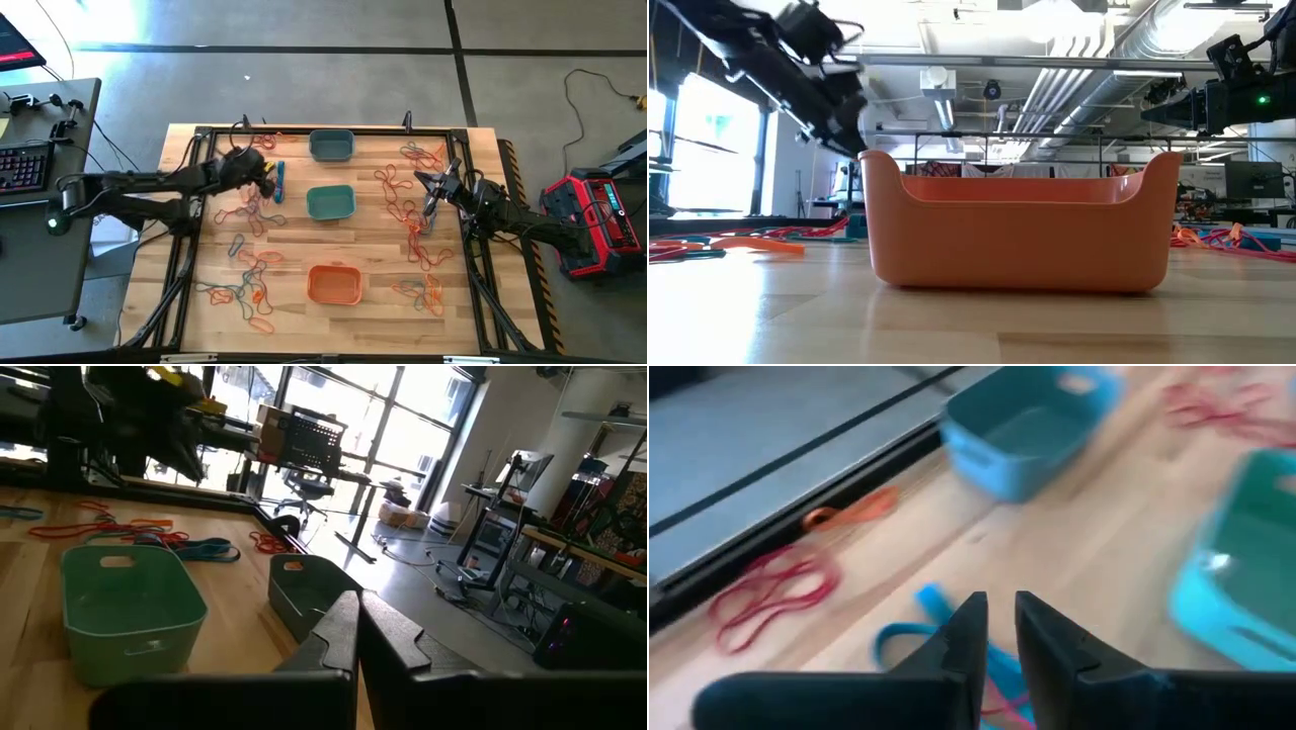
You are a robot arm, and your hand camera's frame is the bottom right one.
Which way should the end effector shift to line up with the teal-green basket at x=1245, y=568, left or right? Right.
how far in front of the tool tip is the teal-green basket at x=1245, y=568, along the approach
(Unit: cm) 13.2 centimeters.
